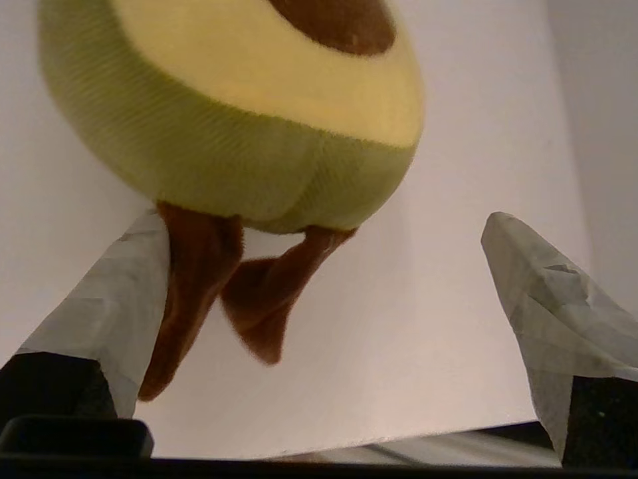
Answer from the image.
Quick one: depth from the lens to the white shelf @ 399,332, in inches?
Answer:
8.7 in
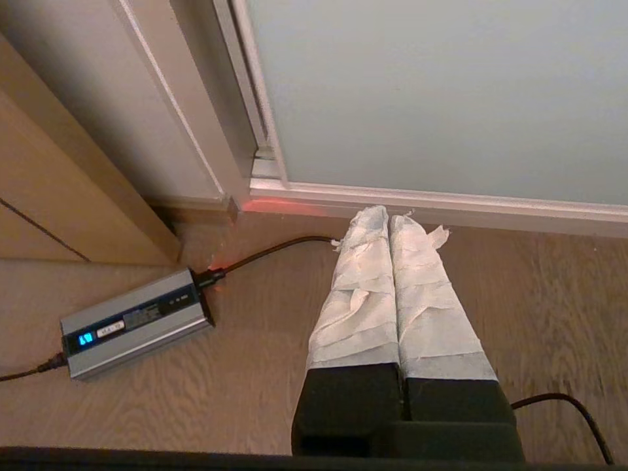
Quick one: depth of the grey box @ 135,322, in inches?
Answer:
27.5 in
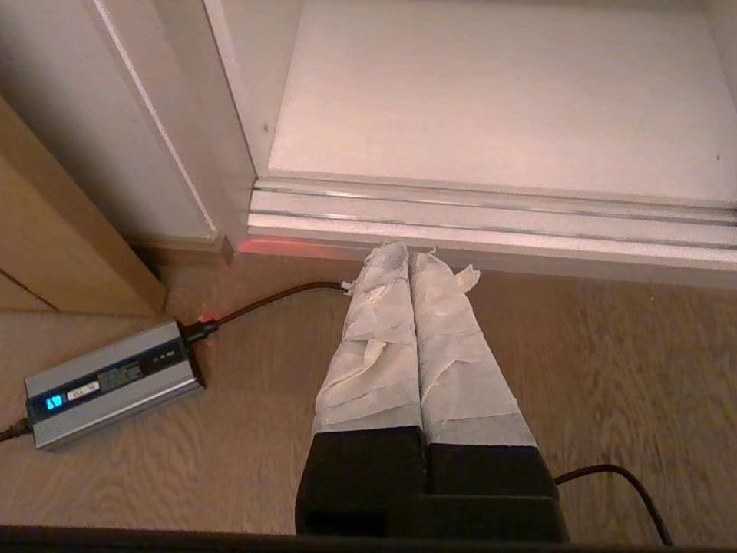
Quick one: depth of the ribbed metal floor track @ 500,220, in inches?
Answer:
30.1 in
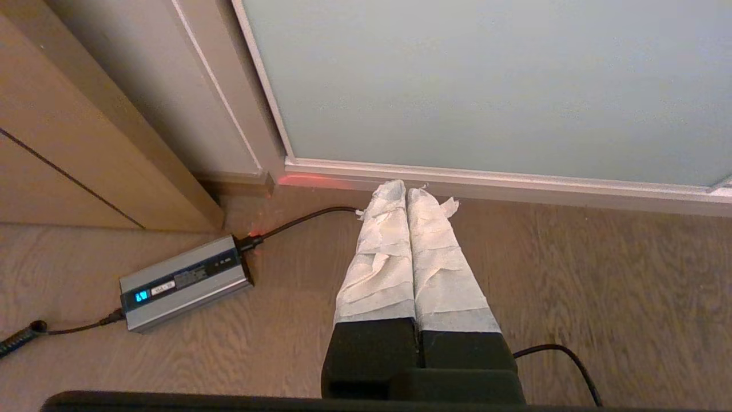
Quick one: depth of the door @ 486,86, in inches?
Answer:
20.8 in
